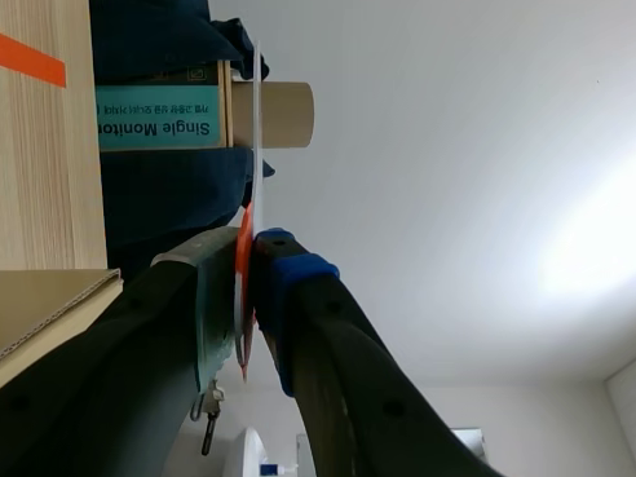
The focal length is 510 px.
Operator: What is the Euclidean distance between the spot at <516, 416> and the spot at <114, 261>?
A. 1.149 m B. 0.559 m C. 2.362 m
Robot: C
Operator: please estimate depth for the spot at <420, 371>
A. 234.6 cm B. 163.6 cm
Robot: A
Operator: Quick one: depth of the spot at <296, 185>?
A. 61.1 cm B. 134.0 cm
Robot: B
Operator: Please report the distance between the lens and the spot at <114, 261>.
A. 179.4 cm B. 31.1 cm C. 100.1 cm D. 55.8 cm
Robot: D
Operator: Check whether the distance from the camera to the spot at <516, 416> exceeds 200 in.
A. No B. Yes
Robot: A
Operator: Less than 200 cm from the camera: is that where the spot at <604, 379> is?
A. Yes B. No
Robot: B
